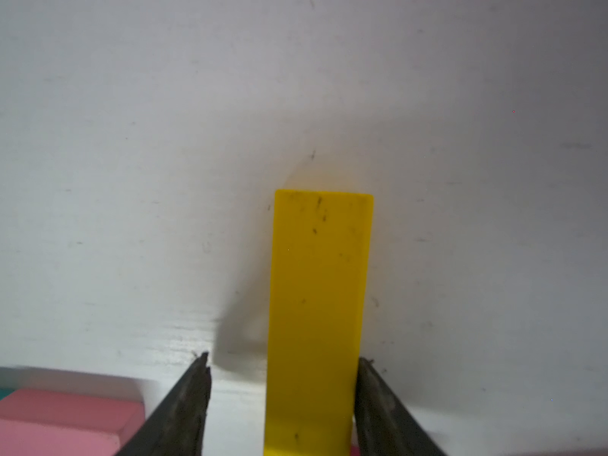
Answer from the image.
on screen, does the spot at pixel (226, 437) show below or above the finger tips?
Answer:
below
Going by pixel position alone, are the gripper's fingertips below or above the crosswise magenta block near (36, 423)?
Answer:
above
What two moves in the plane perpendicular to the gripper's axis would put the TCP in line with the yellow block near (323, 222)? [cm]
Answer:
1.0 centimetres to the right, 5.3 centimetres up
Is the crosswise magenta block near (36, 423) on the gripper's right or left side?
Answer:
left
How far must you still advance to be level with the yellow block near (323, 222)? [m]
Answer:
0.010 metres
